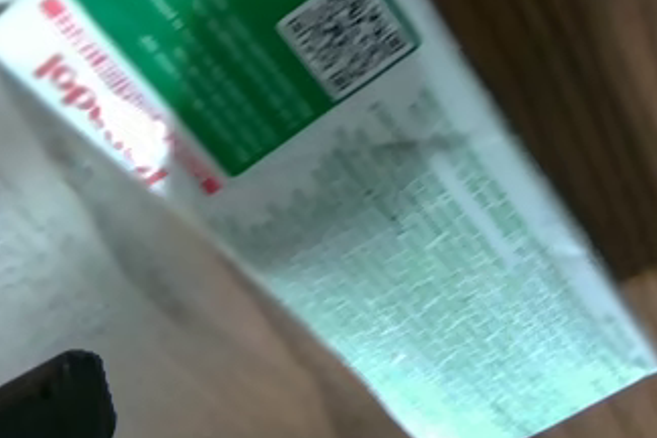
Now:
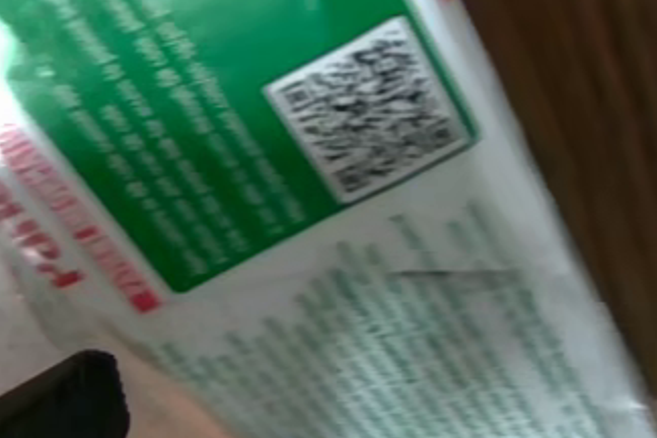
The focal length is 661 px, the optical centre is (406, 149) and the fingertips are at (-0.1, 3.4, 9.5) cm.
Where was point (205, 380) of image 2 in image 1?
[257, 245]
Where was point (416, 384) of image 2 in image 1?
[405, 234]
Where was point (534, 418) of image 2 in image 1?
[496, 258]
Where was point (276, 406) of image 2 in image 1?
[308, 261]
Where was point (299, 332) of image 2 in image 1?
[317, 199]
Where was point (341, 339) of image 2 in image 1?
[347, 202]
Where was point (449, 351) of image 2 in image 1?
[425, 205]
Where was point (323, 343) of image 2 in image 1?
[335, 207]
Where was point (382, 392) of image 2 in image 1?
[381, 243]
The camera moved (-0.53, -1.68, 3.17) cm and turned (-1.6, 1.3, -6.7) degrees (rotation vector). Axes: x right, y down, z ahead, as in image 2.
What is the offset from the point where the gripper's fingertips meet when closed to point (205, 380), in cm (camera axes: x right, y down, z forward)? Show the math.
Same point in image 1: (257, 245)
Lens distortion: small
Without the rotation = (257, 245) rotated by (1.6, -1.3, 6.7) degrees = (233, 208)
Disparity in y = 208 - 380 = -172 px
Pixels from centre = 208 - 149 = 59 px
Depth = (focal length * move down - pixels from centre * move ahead) / disparity = (661 * (-1.68) - 59 * 3.17) / (-172) = (-1110.48 - 187.03) / (-172) = -1297.51 / (-172) = 7.5 cm
Right of the camera = (x - centre x) * depth / focal length = (205 - 406) * 7.5 / 661 = -2.3 cm
Down from the camera = (y - centre y) * depth / focal length = (380 - 149) * 7.5 / 661 = 2.6 cm
From the fingertips = (right, down, depth) - fingertips = (-2.3, 2.6, 7.5) - (-0.1, 3.4, 9.5) = (-2.2, -0.8, -2.0) cm
Between the fingers? maybe
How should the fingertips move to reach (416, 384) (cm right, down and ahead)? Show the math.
Same point in image 1: (405, 234)
Lens distortion: small
Without the rotation = (405, 234) rotated by (1.6, -1.3, 6.7) degrees = (381, 214)
Disparity in y = 214 - 384 = -170 px
Pixels from centre = 214 - 149 = 65 px
Depth = (focal length * move down - pixels from centre * move ahead) / disparity = (661 * (-1.68) - 65 * 3.17) / (-170) = (-1110.48 - 206.05) / (-170) = -1316.53 / (-170) = 7.7 cm
Right of the camera = (x - centre x) * depth / focal length = (416 - 406) * 7.7 / 661 = 0.1 cm
Down from the camera = (y - centre y) * depth / focal length = (384 - 149) * 7.7 / 661 = 2.7 cm
From the fingertips = (right, down, depth) - fingertips = (0.1, 2.7, 7.7) - (-0.1, 3.4, 9.5) = (0.2, -0.7, -1.8) cm
Between the fingers? maybe
